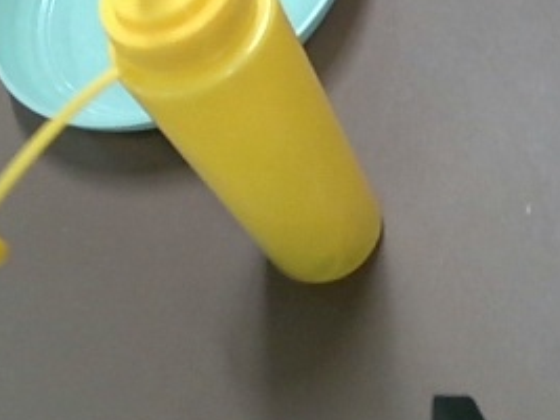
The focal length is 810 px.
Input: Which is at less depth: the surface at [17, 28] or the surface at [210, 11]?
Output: surface at [210, 11]
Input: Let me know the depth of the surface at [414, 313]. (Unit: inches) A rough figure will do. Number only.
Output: 12
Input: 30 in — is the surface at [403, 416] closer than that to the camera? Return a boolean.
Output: True
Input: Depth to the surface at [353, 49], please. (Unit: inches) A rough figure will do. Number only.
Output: 14
